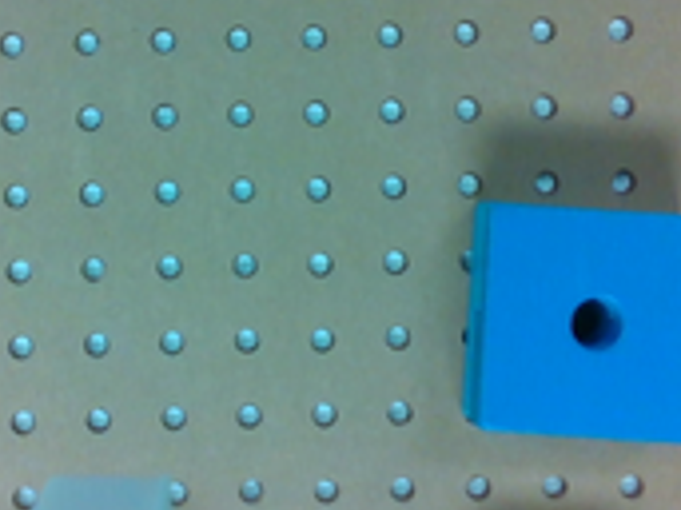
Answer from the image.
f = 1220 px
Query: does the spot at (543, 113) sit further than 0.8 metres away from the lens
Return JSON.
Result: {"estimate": false}
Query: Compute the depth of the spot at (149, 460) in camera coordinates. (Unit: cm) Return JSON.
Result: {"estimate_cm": 40.6}
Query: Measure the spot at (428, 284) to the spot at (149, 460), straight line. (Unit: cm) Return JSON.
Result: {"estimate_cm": 11.0}
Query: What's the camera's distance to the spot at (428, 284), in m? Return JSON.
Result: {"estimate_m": 0.412}
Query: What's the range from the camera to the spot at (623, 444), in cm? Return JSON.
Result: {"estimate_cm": 42.2}
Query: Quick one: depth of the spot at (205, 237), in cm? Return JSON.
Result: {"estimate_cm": 40.3}
